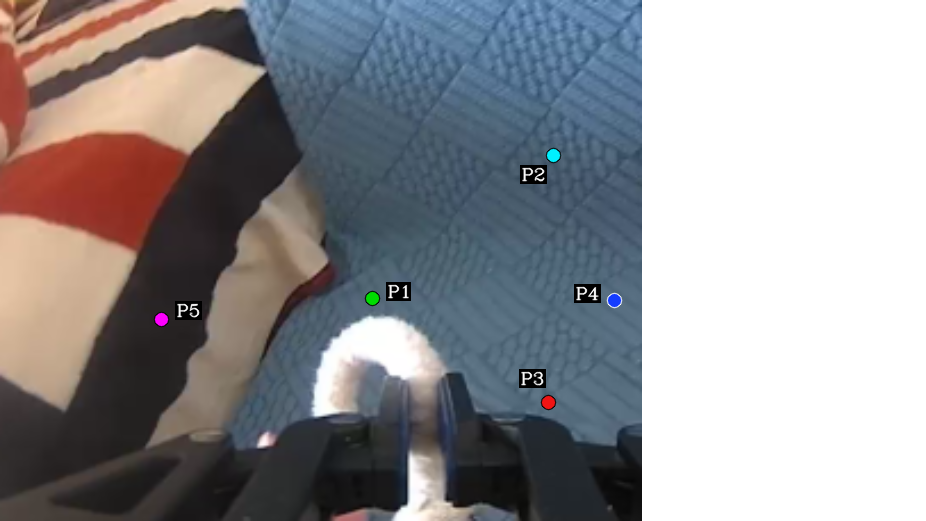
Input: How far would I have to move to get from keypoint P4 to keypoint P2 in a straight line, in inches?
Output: 4.1
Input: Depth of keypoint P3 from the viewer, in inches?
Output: 13.3
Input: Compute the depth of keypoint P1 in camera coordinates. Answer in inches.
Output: 18.0
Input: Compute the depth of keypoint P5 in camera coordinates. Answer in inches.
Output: 16.0
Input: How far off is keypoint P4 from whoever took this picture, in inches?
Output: 14.5
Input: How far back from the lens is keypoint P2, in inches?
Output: 15.3
